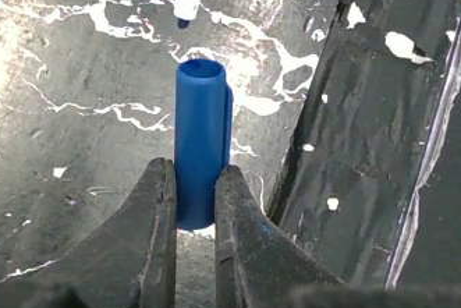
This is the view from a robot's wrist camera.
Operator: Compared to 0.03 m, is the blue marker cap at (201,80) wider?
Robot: nope
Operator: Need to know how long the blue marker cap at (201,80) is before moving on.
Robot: about 0.040 m
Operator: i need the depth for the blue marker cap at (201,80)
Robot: about 0.127 m
